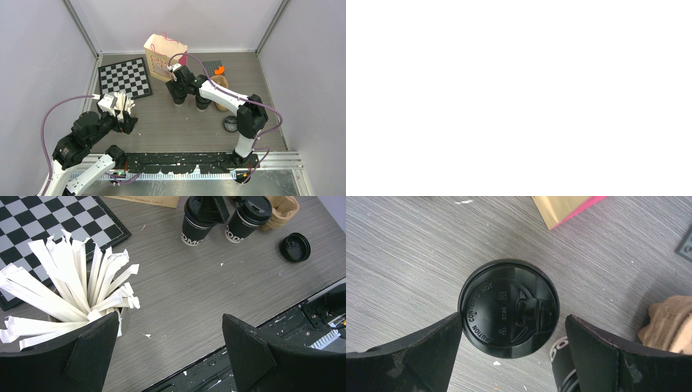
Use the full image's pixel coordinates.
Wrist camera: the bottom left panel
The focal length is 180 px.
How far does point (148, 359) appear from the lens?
15.36 inches

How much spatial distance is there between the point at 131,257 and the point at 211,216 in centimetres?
21.8

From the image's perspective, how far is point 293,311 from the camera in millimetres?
492

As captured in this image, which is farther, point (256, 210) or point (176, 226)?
point (176, 226)

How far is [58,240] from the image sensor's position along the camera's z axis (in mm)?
411

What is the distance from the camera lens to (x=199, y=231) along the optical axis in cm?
42.1

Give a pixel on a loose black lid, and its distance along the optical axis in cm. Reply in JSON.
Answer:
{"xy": [295, 246], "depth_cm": 54.3}

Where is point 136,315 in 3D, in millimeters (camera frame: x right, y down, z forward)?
(-85, 48, 414)

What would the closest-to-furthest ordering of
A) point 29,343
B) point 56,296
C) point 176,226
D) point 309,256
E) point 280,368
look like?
1. point 280,368
2. point 29,343
3. point 56,296
4. point 176,226
5. point 309,256

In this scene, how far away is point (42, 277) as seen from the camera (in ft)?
1.246

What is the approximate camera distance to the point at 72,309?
0.241 meters

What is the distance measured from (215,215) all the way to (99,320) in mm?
313

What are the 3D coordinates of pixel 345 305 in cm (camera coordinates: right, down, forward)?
(45.1, 2.7, 45.6)

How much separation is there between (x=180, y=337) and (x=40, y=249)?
317mm

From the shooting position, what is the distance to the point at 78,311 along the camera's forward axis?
244 mm

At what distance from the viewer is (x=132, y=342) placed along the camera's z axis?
0.395m

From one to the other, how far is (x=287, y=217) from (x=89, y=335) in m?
0.584

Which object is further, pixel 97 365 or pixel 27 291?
pixel 27 291
